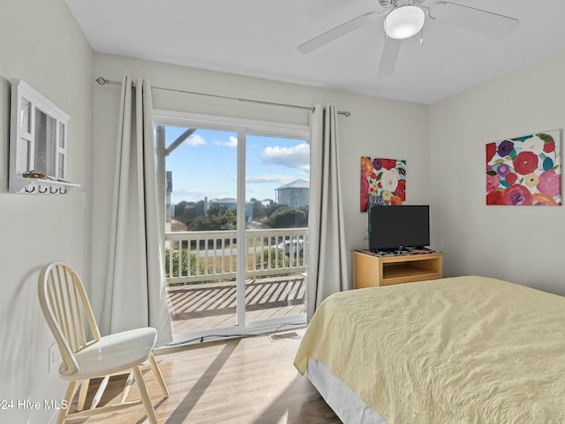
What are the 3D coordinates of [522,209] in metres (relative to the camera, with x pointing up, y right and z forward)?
(0.03, 2.19, 2.73)

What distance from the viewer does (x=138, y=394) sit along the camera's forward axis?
216 cm

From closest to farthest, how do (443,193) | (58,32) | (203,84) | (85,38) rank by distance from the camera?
(58,32), (85,38), (203,84), (443,193)

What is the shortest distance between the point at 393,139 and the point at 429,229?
1.16 meters

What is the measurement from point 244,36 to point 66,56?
3.90ft

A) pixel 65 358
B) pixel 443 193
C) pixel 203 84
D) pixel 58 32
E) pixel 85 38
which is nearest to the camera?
pixel 65 358

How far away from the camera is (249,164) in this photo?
320 cm

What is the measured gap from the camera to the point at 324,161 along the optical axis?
3201 mm

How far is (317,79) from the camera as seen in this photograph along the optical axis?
3.11 metres

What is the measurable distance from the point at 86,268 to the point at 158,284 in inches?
21.5

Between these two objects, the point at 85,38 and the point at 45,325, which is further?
the point at 85,38

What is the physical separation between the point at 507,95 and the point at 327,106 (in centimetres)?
171

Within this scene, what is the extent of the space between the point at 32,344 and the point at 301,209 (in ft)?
8.01

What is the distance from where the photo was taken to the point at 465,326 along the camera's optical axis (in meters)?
1.61

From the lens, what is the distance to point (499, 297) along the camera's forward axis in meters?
2.09

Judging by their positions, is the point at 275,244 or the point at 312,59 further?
the point at 275,244

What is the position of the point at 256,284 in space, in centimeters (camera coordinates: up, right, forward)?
(-77, -27, 330)

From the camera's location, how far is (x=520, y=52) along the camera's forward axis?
8.05 feet

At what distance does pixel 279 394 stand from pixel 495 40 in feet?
9.97

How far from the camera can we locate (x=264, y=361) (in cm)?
256

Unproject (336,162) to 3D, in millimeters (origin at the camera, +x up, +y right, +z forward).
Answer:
(521, 566, 3216)

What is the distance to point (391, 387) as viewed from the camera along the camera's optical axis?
4.37ft

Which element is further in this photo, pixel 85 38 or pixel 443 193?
pixel 443 193
